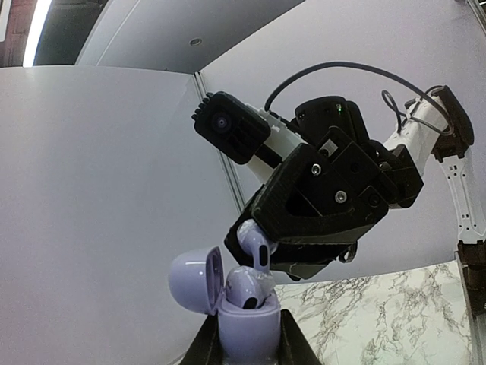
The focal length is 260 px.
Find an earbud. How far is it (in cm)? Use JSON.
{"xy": [248, 285], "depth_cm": 7.7}
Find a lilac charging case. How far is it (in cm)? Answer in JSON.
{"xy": [248, 331], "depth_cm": 6.8}
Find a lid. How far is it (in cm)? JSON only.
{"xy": [196, 277], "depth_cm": 7.6}
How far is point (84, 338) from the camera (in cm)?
47.0
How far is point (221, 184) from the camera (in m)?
0.996
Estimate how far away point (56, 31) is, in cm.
157.4
